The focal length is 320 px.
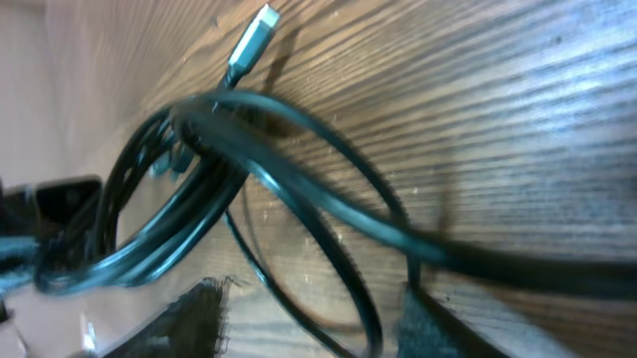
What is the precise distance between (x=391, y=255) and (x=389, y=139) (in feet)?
0.143

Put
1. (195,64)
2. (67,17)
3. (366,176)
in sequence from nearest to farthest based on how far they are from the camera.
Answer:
1. (366,176)
2. (195,64)
3. (67,17)

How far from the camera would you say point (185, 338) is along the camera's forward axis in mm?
65

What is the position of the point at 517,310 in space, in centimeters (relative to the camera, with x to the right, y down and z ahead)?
(5.9, 3.9, 9.3)

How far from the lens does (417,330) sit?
81 mm

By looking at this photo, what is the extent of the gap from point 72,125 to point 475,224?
0.741m

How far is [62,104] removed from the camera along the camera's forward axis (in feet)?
2.198

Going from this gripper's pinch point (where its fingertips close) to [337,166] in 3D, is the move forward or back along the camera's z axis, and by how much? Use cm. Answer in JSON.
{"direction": "forward", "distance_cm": 4.3}

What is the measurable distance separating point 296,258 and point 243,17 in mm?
132

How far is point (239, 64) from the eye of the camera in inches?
6.05

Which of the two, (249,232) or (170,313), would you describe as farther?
(249,232)

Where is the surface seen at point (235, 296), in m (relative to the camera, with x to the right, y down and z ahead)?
(-0.054, 0.080, 0.214)

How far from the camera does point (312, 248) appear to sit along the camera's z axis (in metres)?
0.155

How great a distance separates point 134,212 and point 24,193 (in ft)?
0.529

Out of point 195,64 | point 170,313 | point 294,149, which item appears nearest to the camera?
point 170,313

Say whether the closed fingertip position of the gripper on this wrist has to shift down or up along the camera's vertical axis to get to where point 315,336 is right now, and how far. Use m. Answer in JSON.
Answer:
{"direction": "down", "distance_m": 0.044}

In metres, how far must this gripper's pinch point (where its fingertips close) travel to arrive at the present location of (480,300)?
0.052

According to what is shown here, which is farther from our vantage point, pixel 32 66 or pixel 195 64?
pixel 32 66

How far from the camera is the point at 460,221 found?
0.102 m

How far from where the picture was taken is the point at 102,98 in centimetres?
42.0

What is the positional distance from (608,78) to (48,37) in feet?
3.154

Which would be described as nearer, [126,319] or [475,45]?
[475,45]

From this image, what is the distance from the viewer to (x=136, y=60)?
0.307 meters

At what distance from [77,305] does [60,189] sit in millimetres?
621

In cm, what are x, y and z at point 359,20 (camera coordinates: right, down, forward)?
(1.7, -5.9, 12.1)

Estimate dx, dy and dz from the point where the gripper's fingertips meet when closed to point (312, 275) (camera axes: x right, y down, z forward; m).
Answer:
(-0.002, 0.013, 0.062)

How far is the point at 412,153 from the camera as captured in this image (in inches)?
4.41
